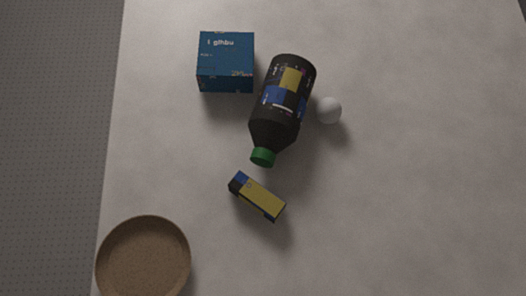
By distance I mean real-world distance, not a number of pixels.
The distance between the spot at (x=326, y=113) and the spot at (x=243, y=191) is 147 mm.
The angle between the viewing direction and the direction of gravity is 23°.
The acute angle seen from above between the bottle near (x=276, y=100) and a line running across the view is 72°.
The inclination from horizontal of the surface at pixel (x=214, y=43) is 0°.
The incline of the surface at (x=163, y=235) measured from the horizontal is 0°.
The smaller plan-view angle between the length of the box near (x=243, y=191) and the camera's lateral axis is 36°.
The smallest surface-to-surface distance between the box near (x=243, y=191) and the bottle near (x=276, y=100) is 17 mm.
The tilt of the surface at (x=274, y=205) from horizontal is 0°.
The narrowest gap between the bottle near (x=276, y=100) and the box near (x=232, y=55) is 14 mm.
